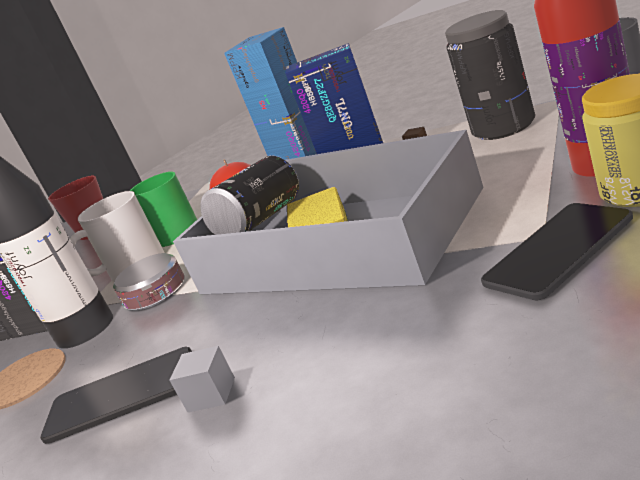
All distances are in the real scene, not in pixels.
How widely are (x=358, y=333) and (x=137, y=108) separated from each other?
368.2 centimetres

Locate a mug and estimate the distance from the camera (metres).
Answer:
(165, 206), 1.041 metres

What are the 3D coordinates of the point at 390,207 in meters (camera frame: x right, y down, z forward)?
(0.086, -0.040, 0.894)

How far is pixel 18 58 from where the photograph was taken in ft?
7.563

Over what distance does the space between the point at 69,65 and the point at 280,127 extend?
1578 millimetres

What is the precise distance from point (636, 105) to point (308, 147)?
0.495 meters

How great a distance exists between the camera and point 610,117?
0.664 metres

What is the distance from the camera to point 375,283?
2.428 feet

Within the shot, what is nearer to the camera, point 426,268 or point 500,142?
point 426,268

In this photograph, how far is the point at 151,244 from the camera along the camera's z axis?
3.310 feet

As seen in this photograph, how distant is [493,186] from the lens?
849 millimetres

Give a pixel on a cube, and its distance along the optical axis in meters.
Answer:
[202,379], 0.646 meters

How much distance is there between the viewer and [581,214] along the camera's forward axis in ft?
2.321

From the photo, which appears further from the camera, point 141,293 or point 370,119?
point 370,119

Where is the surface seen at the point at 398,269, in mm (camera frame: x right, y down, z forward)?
(77, 29, 716)

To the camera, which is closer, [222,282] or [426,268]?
[426,268]

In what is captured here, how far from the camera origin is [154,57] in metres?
4.167

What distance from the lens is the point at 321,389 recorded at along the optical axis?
624mm

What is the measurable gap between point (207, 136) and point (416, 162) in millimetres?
3649
